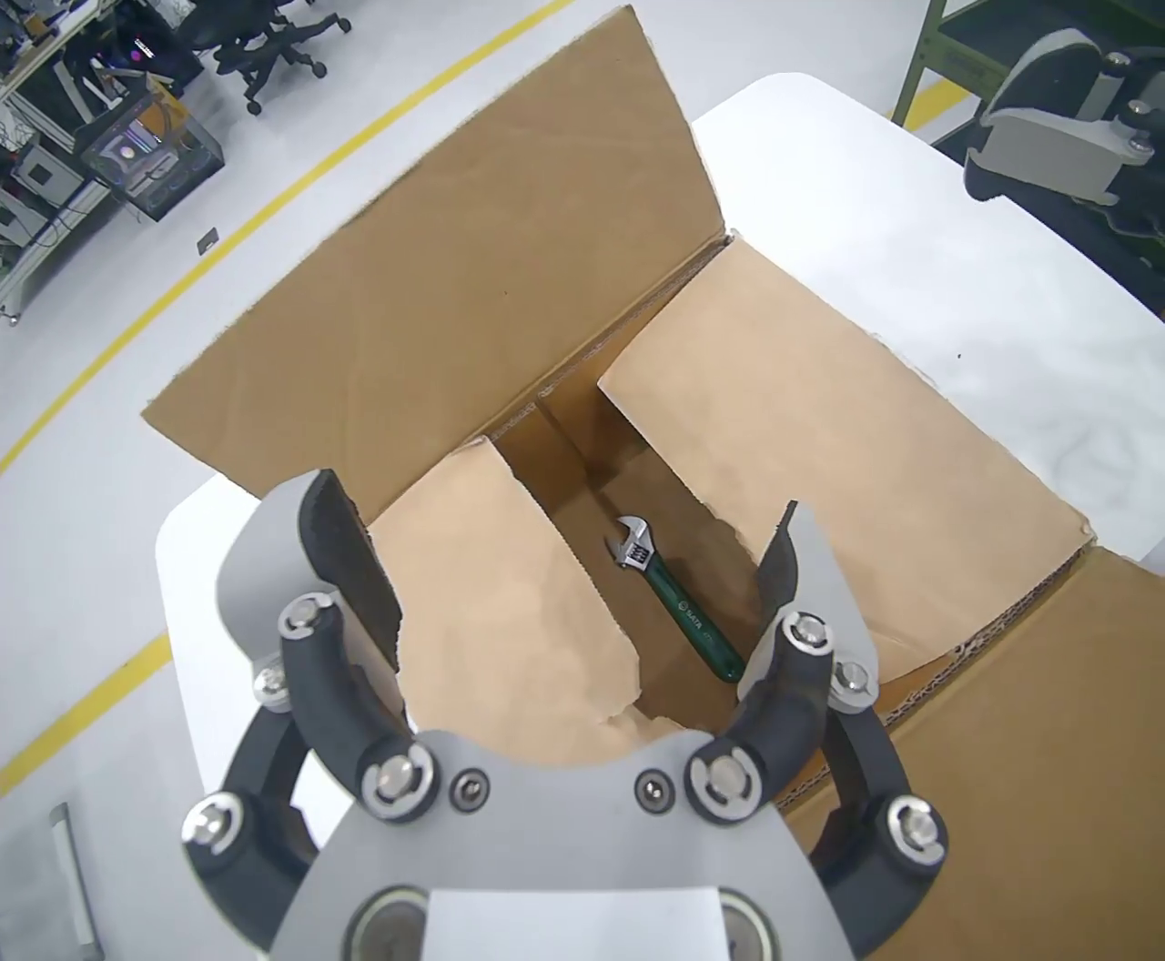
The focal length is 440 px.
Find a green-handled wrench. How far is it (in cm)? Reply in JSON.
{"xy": [675, 601], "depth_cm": 34.6}
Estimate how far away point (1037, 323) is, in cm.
34.0
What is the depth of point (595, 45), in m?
0.192
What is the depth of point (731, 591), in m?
0.345
